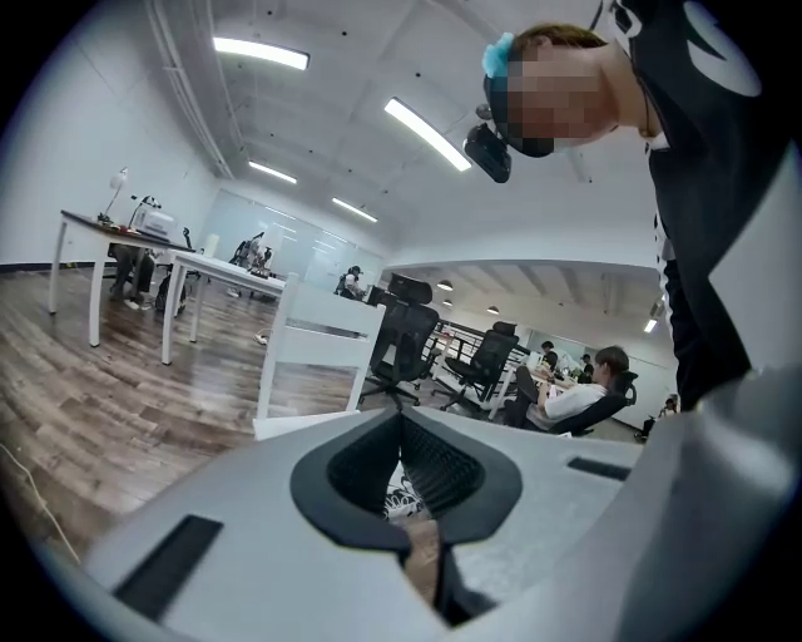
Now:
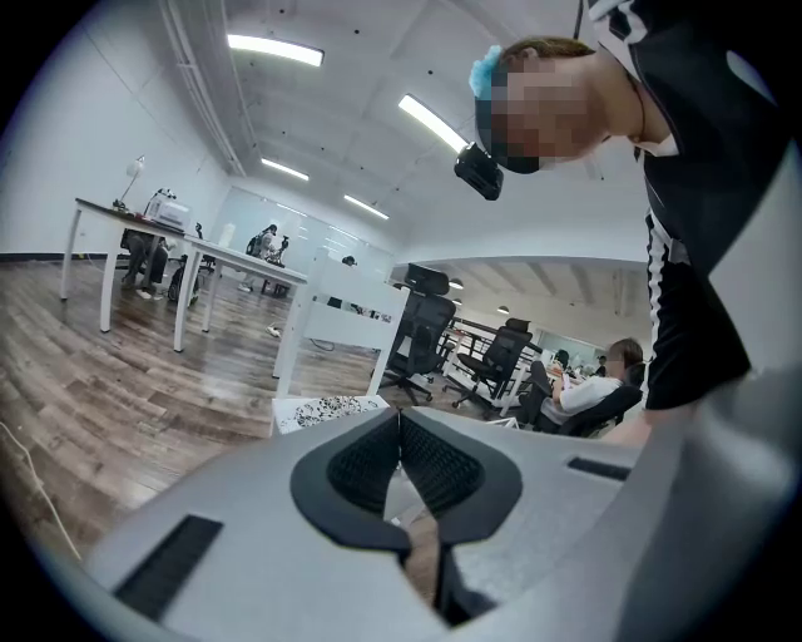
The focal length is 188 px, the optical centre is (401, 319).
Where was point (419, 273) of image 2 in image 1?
[401, 284]
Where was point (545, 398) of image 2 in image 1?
[530, 404]
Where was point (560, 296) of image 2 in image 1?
[549, 296]
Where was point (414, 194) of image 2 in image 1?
[403, 197]
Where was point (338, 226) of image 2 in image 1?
[327, 228]
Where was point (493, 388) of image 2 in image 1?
[481, 390]
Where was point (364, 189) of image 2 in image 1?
[352, 192]
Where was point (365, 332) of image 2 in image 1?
[340, 352]
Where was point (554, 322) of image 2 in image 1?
[543, 322]
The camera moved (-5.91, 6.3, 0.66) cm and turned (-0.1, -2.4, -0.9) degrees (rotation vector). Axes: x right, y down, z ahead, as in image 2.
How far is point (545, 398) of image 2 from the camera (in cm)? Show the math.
In image 1: (530, 404)
Lens distortion: too large to triangulate
Depth ≈ 111.7 cm
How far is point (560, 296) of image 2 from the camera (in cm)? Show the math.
In image 1: (549, 296)
Lens distortion: too large to triangulate
Depth ≈ 512.3 cm
